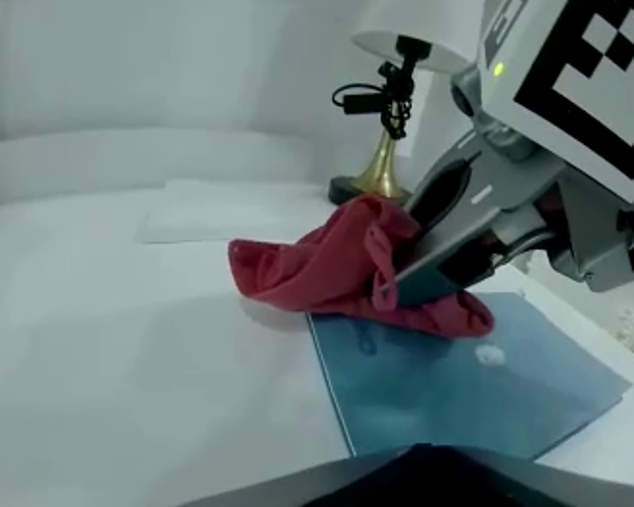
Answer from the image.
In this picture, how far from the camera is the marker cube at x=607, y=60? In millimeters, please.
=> Around 47 millimeters.
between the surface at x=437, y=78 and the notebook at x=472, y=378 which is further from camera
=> I'd go with the surface at x=437, y=78.
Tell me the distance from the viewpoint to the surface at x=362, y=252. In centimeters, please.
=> About 15.1 centimeters from the camera.
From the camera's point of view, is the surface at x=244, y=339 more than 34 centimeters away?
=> no
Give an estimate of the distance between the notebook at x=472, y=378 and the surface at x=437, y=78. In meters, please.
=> They're about 0.518 meters apart.
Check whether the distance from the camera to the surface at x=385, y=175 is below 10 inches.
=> no
